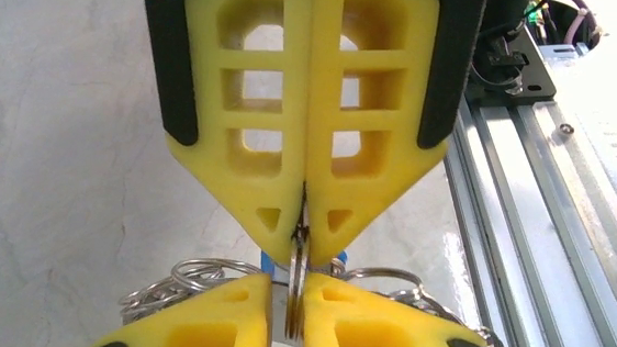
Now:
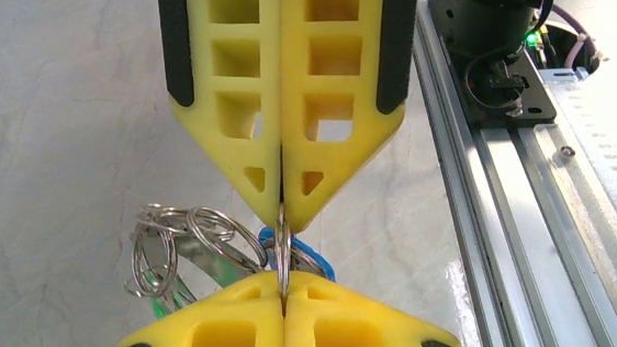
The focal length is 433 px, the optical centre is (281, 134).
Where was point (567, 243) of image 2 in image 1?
[565, 221]
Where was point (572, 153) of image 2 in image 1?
[571, 130]
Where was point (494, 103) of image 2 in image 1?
[494, 81]
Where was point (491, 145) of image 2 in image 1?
[490, 123]
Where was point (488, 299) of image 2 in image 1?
[486, 276]
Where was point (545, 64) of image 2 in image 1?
[545, 40]
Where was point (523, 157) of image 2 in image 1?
[522, 135]
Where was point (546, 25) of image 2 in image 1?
[548, 0]
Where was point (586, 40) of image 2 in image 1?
[587, 14]
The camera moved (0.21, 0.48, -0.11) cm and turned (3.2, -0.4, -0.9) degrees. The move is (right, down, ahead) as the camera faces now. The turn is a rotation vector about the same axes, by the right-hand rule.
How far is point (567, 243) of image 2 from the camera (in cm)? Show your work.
Same point in image 1: (565, 221)
Lens distortion: small
Without the rotation = (565, 221) rotated by (-3.2, 0.4, 0.9) degrees = (572, 252)
Parallax in y = 252 - 243 = 9 px, too small to triangulate
Depth by eye: about 28.1 cm
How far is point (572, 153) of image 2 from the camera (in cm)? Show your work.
Same point in image 1: (571, 130)
Lens distortion: small
Without the rotation = (571, 130) rotated by (-3.2, 0.4, 0.9) degrees = (576, 159)
Parallax in y = 159 - 153 = 6 px, too small to triangulate
Depth by eye: about 32.4 cm
